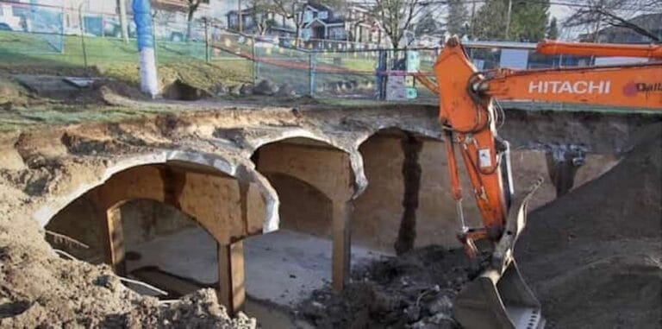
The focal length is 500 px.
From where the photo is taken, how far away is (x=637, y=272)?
7895 millimetres

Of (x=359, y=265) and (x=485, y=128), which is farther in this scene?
(x=359, y=265)

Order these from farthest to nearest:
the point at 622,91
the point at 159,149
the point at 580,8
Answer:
the point at 580,8
the point at 159,149
the point at 622,91

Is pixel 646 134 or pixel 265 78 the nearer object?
pixel 646 134

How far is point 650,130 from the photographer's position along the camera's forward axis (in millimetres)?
12250

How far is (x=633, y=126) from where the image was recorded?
1280 cm

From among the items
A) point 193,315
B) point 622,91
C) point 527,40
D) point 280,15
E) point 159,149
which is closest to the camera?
point 193,315

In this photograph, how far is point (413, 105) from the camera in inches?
519

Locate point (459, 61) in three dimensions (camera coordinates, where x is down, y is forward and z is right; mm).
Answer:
(-1426, 6969, 1779)

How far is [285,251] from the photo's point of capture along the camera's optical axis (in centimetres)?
1395

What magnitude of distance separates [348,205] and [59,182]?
6.31m

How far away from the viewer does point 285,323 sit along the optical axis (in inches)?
394

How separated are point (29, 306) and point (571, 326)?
7006mm

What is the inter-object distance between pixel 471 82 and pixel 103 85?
350 inches

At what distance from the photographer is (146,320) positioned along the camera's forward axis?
12.0ft

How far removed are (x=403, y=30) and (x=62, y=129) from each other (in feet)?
60.7

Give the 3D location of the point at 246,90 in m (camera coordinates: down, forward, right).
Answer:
(-2.31, 15.60, -2.64)

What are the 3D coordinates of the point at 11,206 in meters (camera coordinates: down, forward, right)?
(0.44, 5.26, -3.35)

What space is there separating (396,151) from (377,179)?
101 cm

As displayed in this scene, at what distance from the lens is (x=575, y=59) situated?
22000 mm

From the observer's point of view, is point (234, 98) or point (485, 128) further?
point (234, 98)

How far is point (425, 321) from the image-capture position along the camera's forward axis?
8.77 meters

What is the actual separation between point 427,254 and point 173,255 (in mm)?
6644
